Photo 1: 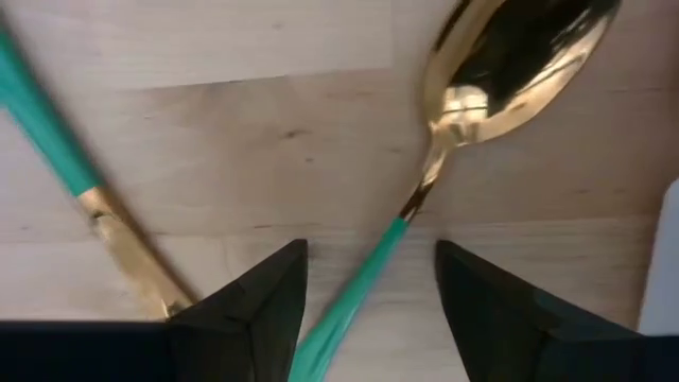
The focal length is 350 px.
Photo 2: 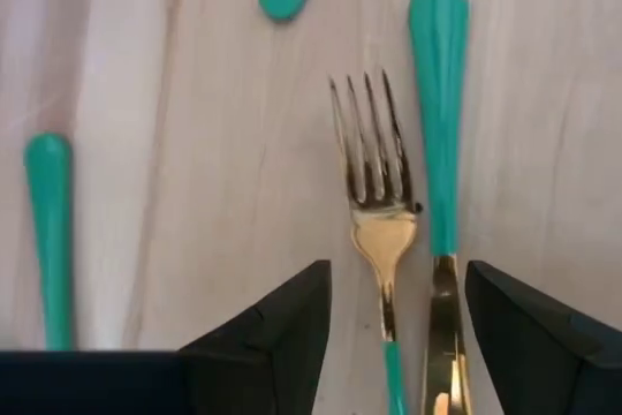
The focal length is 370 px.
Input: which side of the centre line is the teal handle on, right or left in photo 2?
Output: right
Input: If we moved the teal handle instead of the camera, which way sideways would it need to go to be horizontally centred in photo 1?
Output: right
